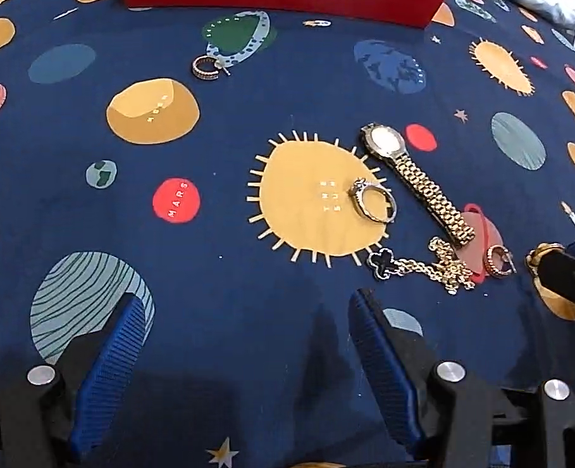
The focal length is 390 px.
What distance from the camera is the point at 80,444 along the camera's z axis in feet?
0.201

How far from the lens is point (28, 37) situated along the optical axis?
18.5 centimetres

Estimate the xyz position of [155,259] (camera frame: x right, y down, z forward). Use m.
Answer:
(-0.049, 0.010, 0.141)

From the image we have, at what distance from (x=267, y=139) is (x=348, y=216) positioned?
5.4cm

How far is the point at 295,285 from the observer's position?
0.149 meters

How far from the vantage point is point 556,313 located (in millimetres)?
170

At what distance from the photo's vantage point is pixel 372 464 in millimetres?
122

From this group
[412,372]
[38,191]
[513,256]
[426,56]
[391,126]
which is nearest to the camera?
[412,372]

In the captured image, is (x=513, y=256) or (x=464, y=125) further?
(x=464, y=125)

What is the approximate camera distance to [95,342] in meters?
0.087

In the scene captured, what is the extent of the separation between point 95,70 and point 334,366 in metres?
0.189

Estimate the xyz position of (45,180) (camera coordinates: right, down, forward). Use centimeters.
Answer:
(-10.4, -2.1, 14.3)

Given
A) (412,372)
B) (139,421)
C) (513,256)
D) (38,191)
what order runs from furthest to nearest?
1. (513,256)
2. (38,191)
3. (139,421)
4. (412,372)

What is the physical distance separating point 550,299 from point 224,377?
17.1 centimetres

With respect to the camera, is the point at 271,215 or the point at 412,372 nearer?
the point at 412,372

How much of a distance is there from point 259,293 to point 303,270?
0.80 inches

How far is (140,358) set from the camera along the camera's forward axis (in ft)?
0.402

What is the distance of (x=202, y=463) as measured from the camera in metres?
0.111

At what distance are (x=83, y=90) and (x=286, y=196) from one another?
119 millimetres

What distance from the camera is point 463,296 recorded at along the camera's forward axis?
0.164m

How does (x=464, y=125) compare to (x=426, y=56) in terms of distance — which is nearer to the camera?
(x=464, y=125)

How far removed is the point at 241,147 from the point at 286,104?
4.1 centimetres

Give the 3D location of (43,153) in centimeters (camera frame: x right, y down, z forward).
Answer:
(-11.0, -3.5, 14.9)
